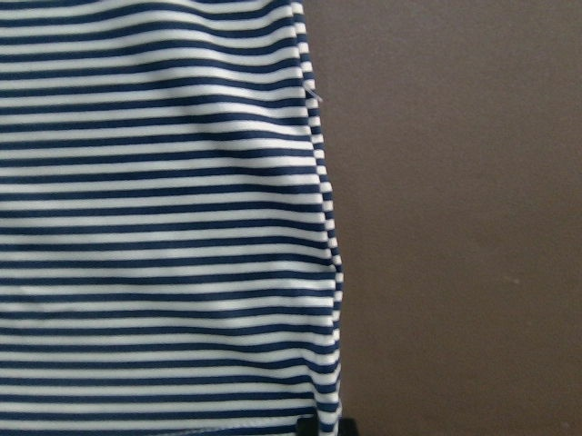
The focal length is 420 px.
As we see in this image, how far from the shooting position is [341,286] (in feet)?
0.49

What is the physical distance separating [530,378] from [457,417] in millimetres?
29

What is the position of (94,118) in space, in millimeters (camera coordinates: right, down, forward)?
(-72, -36, 152)

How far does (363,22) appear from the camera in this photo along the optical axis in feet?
0.48

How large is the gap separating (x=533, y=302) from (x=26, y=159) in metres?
0.19

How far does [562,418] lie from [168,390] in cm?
13.9

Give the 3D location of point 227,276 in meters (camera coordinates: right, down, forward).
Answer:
(-0.023, 0.021, 0.149)

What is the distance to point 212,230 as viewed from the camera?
15.0 centimetres

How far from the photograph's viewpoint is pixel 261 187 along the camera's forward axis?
148 mm

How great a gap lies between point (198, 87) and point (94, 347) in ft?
0.33

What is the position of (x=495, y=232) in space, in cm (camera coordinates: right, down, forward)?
(7.1, 0.6, 14.6)

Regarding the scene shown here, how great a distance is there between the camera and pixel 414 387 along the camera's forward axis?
0.487 ft

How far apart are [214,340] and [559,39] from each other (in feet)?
0.52

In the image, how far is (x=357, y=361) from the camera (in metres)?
0.15

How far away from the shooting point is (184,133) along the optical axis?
15.0 centimetres

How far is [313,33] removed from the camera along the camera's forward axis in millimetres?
149

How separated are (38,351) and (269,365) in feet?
0.28

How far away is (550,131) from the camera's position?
14.5 centimetres
